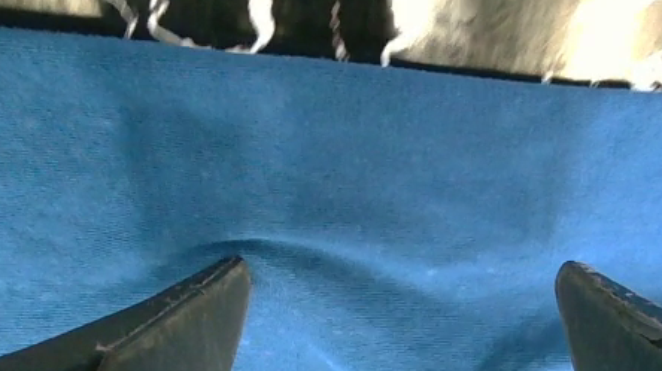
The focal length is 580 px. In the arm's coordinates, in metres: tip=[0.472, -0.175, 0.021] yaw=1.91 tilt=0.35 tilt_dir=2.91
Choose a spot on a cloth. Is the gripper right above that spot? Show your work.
Cloth: pixel (406, 210)
Spot straight below the gripper: (392, 248)
Gap right in the image: about 0.003 m
Gap up in the image: about 0.012 m
Image right, in the arm's axes = (cos(yaw), sin(yaw)) = (cos(1.91), sin(1.91)) = (-0.333, 0.943)
Image up, in the arm's axes = (-sin(yaw), cos(yaw)) = (-0.943, -0.333)
Move = gap right * image right + gap up * image up = 0.003 * (-0.333, 0.943) + 0.012 * (-0.943, -0.333) = (-0.012, -0.001) m
Goal = tip + move = (0.472, -0.175) + (-0.012, -0.001) = (0.460, -0.176) m
Length of the move = sqrt((-0.012)^2 + (-0.001)^2) = 0.012 m
Lined up (within 0.02 m)? 0.012 < 0.02, so yes
